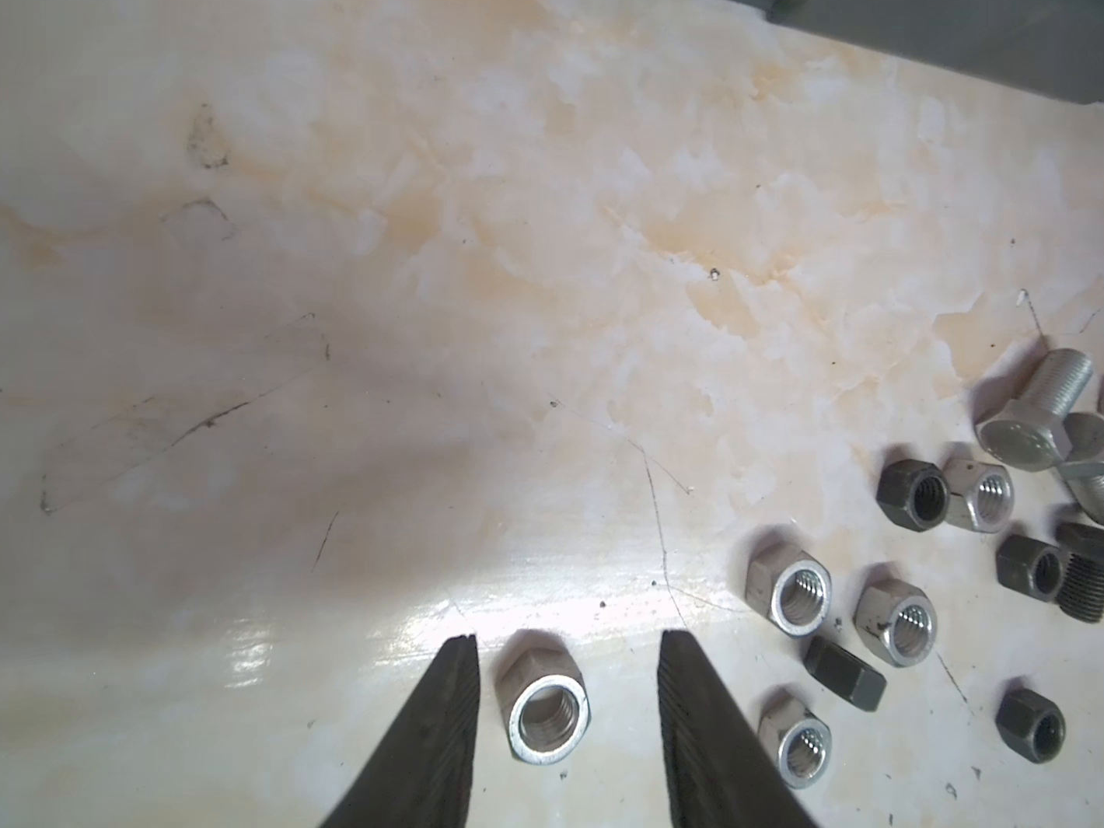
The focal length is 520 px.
Quick check: width of the hex nut at (910, 484)? Use inches. No need to be exact.
Approx. 1 in
In this picture, how far from the camera is the hex nut at (910, 484)? Use inches. No need to be exact.
Approx. 7 in
Estimate the distance between the camera and the silver nut at (895, 623). Use inches. No need to be exact.
Approx. 7 in
